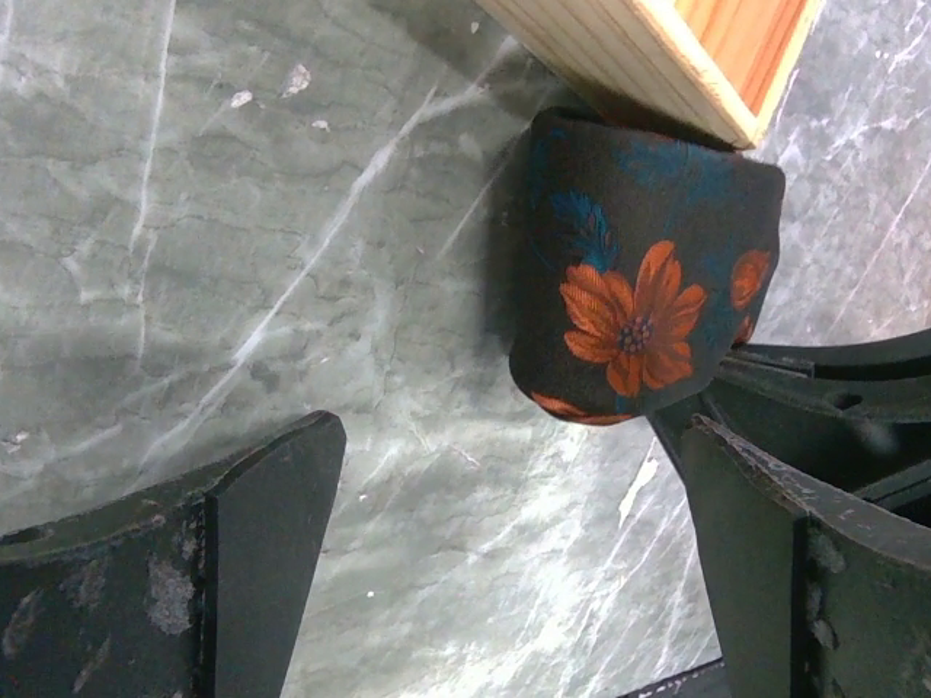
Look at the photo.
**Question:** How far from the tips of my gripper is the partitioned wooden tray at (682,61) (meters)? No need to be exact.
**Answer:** Distance is 0.09 m.

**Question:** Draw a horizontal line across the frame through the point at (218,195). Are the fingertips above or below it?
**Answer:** The fingertips appear below the point at (218,195) in the frame.

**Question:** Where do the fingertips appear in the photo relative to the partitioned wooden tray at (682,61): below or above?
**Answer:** In the photo, the fingertips are below the partitioned wooden tray at (682,61).

